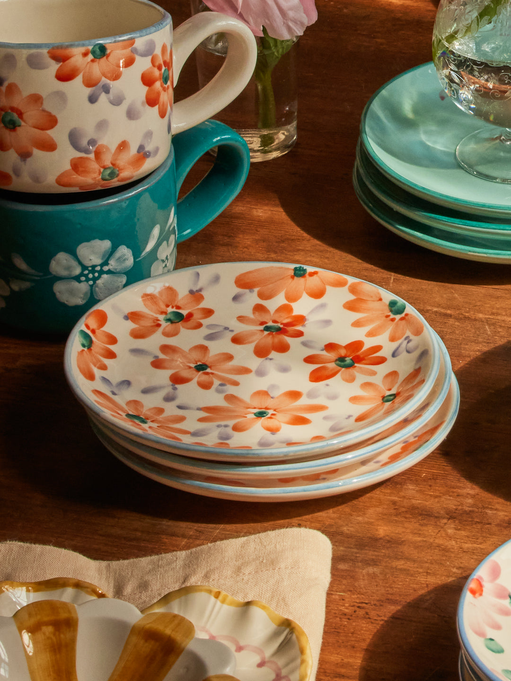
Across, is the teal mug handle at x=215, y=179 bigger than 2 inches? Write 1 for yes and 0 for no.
0
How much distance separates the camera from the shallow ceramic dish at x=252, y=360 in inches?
19.6 inches
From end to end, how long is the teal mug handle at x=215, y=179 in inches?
2.5 inches
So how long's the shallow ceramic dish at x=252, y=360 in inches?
6.4 inches
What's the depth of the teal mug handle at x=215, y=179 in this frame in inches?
23.4 inches
